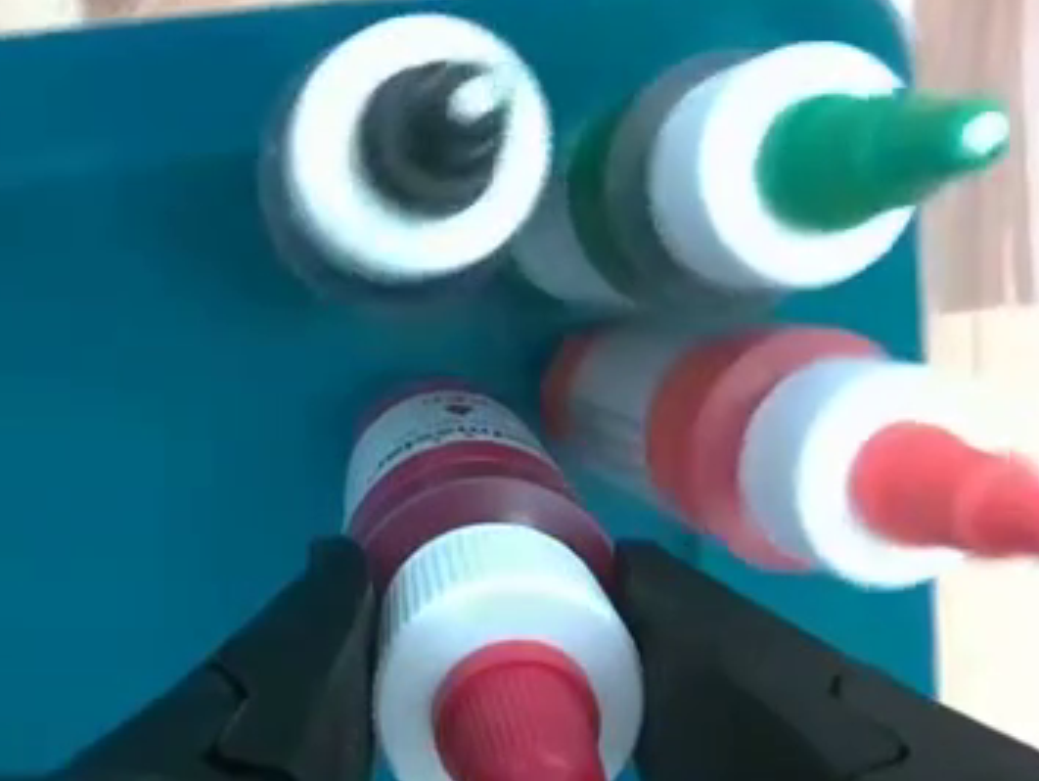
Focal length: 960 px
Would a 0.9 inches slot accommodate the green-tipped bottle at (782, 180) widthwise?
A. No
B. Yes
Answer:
B
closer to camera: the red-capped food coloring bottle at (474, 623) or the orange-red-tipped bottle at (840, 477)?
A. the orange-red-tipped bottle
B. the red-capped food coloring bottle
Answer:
B
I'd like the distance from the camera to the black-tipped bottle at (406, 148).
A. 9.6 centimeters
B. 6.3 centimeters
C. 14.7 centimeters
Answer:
A
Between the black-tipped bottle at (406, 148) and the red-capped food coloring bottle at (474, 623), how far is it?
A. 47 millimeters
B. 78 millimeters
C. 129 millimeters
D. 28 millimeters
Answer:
A
